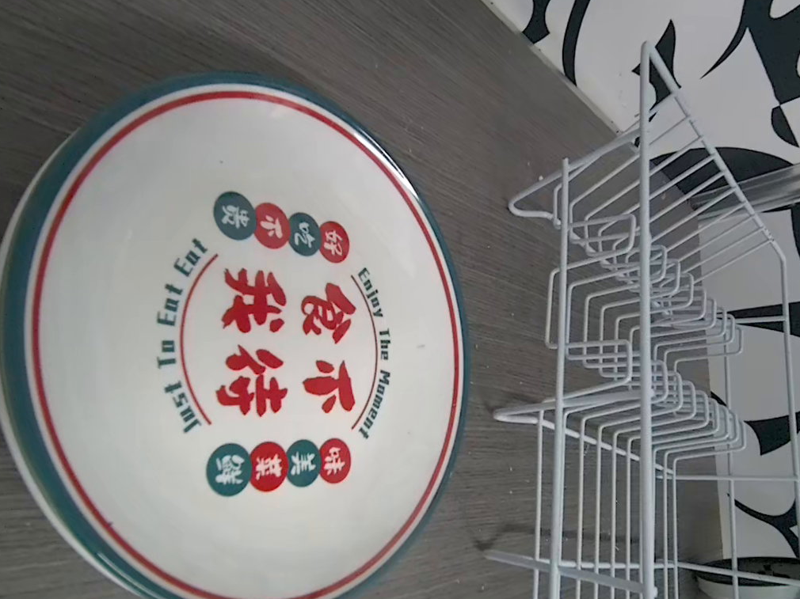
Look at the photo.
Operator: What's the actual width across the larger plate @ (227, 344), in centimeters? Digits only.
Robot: 20.3
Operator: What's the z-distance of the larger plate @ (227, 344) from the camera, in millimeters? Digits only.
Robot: 215
